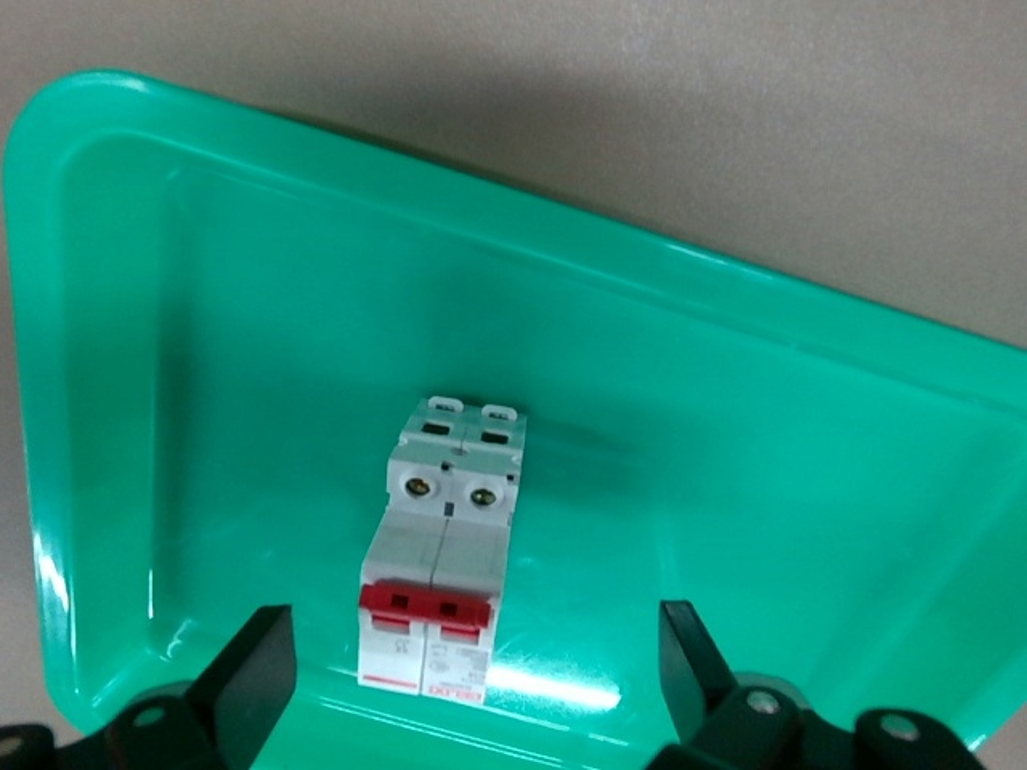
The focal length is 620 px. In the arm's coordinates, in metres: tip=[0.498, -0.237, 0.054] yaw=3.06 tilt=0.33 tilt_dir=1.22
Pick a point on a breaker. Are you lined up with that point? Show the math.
Breaker: at (434, 573)
Going straight down, the gripper lands at: (476, 613)
Offset right in the image: about -0.009 m
Offset up in the image: about 0.016 m
Image right, in the arm's axes = (cos(yaw), sin(yaw)) = (cos(3.06), sin(3.06)) = (-0.997, 0.082)
Image up, in the arm's axes = (-sin(yaw), cos(yaw)) = (-0.082, -0.997)
Move = offset right * image right + offset up * image up = -0.009 * (-0.997, 0.082) + 0.016 * (-0.082, -0.997) = (0.008, -0.017) m
Goal = tip + move = (0.498, -0.237) + (0.008, -0.017) = (0.506, -0.254) m
Length of the move = sqrt(0.008^2 + (-0.017)^2) = 0.019 m
Lined up (within 0.02 m)? 0.019 < 0.02, so yes
